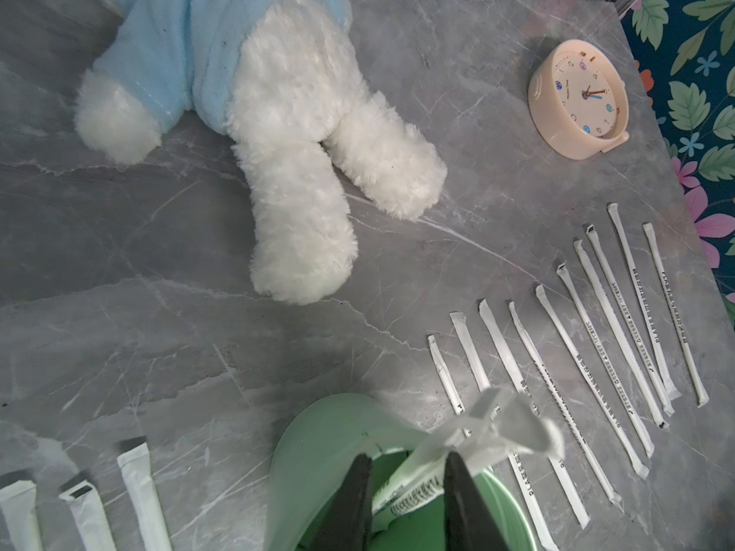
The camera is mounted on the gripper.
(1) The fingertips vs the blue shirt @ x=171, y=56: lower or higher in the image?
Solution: Lower
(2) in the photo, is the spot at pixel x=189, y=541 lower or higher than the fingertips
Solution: Lower
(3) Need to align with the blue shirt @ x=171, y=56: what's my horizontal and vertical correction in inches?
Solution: Left by 5.4 in; up by 4.6 in
